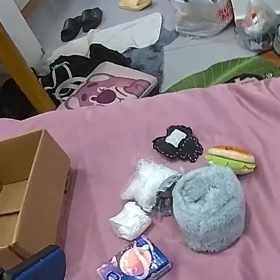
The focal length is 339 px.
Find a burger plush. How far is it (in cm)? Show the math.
Position in the image: (230, 159)
Edges: (208, 149), (255, 168)
Size in pixels = √((255 - 208)² + (168 - 149)²) = 51 px
Actual size ≈ 6.1 cm
Distance from the camera = focal length × actual size / size in pixels = 339 × 6.1 / 51 = 40.5 cm
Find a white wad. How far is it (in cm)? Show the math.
Position in the image: (132, 220)
Edges: (116, 234), (143, 210)
Size in pixels = √((143 - 116)² + (234 - 210)²) = 36 px
Actual size ≈ 4.3 cm
Distance from the camera = focal length × actual size / size in pixels = 339 × 4.3 / 36 = 40.5 cm
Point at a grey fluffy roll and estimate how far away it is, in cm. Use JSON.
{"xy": [209, 215], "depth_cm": 32.7}
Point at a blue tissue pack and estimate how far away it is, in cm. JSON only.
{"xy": [135, 269], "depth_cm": 35.2}
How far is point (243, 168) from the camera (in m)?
0.392
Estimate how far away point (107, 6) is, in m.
1.940
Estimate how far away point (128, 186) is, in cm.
43.2
